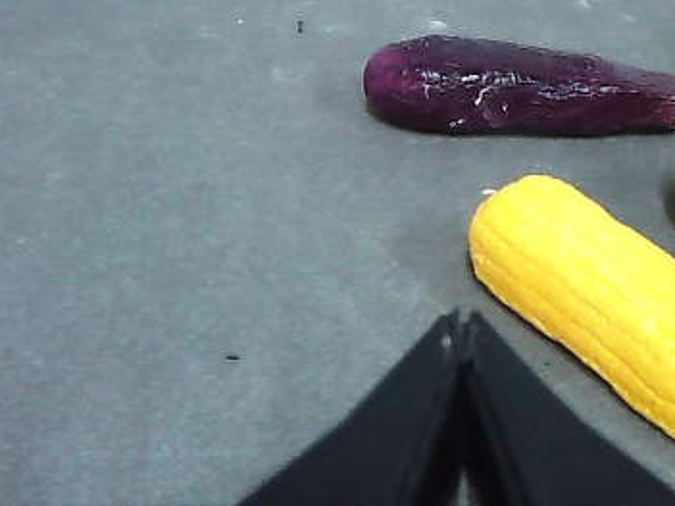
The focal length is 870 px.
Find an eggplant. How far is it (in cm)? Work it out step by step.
Location: (449, 85)
Edge pixels: (538, 134), (546, 49)
Apparent span = √((546 − 538)² + (134 − 49)²) = 85 px
Real span ≈ 3.9 cm
Distance = focal length × real span / apparent span = 870 × 3.9 / 85 = 39.9 cm
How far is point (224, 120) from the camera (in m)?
0.39
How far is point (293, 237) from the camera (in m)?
0.33
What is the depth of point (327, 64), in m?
0.45
